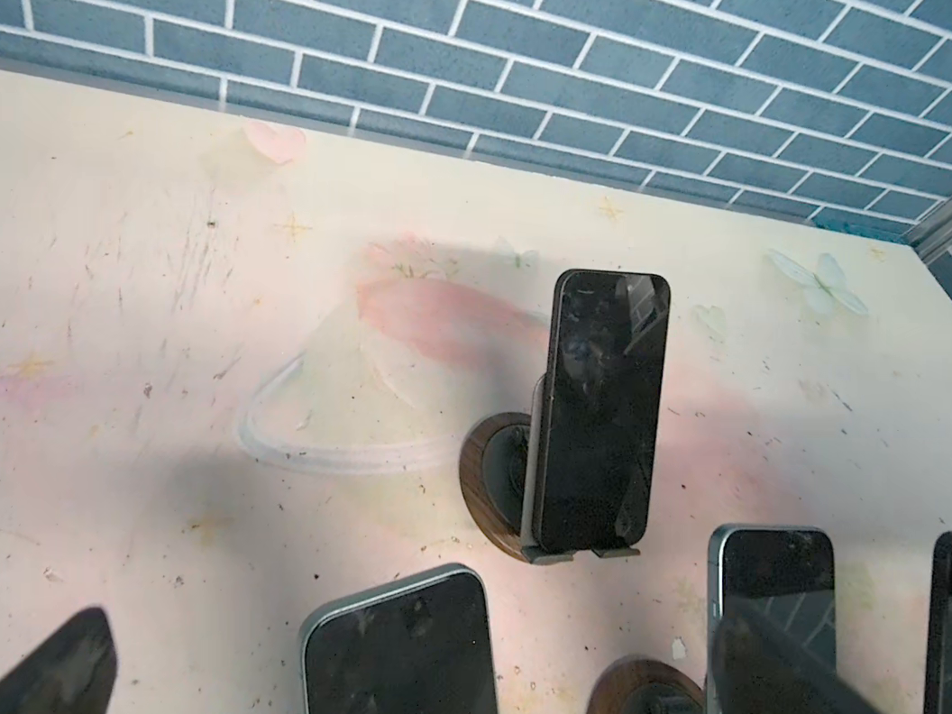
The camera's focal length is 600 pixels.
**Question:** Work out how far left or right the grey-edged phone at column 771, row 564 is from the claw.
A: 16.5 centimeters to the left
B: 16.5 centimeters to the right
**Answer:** B

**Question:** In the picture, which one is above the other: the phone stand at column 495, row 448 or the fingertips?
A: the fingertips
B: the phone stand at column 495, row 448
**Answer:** B

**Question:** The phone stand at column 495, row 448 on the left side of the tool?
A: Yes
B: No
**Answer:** B

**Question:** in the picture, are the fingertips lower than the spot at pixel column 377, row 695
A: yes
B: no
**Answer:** B

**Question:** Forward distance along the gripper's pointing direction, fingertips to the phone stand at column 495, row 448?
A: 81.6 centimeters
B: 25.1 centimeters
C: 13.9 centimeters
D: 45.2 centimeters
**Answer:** B

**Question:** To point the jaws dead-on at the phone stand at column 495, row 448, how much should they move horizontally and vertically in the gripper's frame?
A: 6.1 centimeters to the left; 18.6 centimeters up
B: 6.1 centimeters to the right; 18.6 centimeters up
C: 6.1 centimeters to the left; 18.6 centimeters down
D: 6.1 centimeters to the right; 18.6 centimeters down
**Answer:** D

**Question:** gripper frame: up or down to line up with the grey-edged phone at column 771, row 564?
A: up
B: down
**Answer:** B

